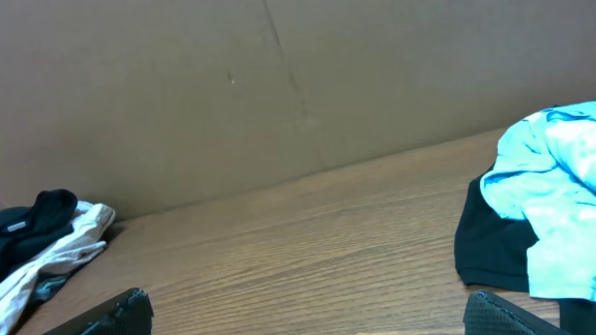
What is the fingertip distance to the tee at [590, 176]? about 37.3 centimeters
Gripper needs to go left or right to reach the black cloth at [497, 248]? right
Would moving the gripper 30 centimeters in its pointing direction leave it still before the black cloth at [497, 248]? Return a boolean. false
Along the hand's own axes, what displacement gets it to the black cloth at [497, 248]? 18.0 centimeters right, then 11.6 centimeters down, then 19.3 centimeters forward
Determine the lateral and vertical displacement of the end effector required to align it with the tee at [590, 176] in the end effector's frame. 28.2 centimeters right, then 5.9 centimeters down
